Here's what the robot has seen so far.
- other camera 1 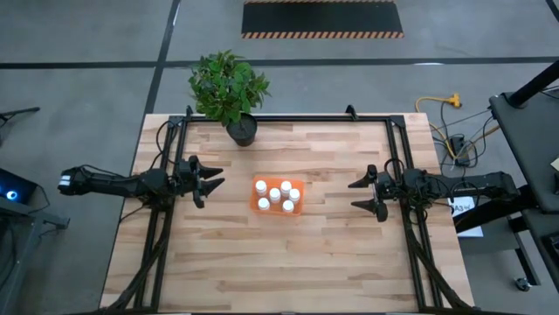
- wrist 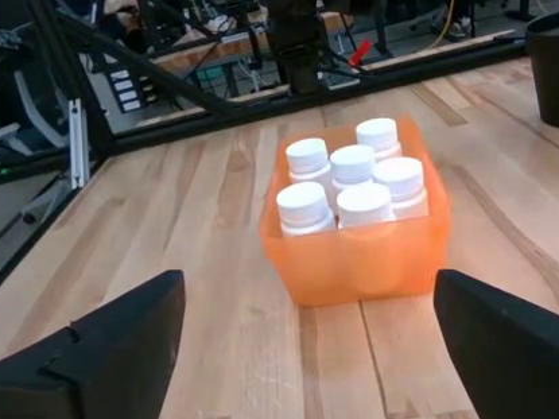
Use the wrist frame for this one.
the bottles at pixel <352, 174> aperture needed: 31 mm
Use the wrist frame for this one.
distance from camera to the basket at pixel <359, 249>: 280 mm
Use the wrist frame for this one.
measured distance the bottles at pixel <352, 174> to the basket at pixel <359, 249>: 61 mm
